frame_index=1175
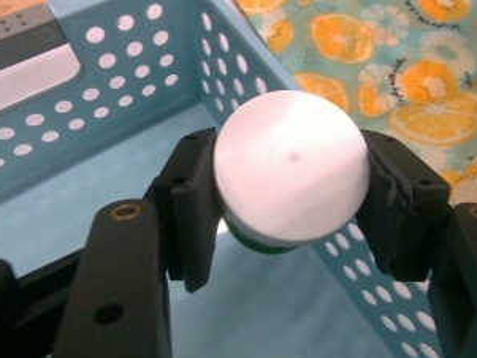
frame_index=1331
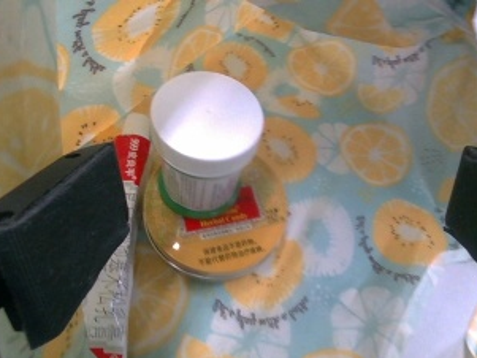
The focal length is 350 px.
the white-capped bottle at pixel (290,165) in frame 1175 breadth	38 millimeters
